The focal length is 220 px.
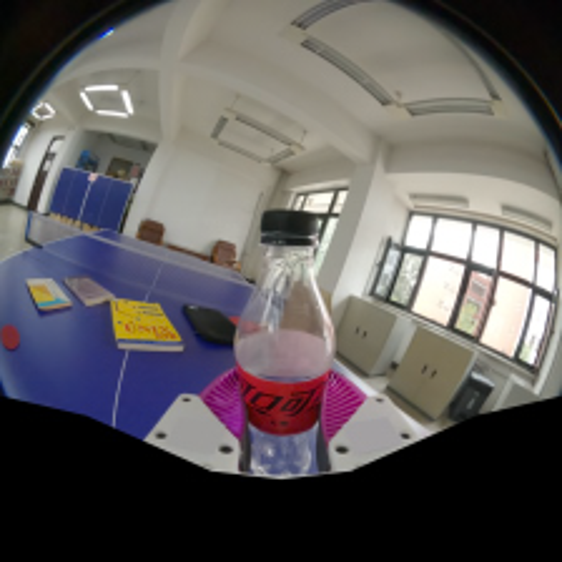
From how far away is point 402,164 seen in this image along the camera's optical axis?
2702 mm

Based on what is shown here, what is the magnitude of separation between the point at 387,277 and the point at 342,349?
1.698 m

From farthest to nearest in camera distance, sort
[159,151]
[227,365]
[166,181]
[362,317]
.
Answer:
1. [166,181]
2. [159,151]
3. [362,317]
4. [227,365]

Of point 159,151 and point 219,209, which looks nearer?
point 159,151

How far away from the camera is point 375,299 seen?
3.739m

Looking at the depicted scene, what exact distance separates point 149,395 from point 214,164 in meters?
6.344

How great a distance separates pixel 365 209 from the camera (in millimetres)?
3009

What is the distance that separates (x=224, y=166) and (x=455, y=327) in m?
6.629

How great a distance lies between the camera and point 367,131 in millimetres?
2785

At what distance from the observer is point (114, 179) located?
3945mm

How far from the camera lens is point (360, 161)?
310.6 cm

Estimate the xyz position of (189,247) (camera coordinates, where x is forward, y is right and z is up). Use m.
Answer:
(5.714, -2.564, 0.927)

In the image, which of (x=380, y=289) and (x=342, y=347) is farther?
(x=380, y=289)

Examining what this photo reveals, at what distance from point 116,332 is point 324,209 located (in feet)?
16.470

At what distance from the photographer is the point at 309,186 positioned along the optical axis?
5126mm

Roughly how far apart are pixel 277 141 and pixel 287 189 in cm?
169.9

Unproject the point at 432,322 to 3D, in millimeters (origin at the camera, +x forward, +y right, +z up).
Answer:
(3016, 2569, -713)

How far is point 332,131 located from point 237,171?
3.872 m

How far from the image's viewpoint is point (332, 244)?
134.67 inches

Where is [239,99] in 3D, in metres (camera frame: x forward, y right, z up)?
(2.917, -0.768, 3.335)

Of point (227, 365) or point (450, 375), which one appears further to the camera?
point (450, 375)

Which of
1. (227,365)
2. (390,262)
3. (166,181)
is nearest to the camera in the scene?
(227,365)

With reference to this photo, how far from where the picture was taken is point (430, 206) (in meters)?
3.261
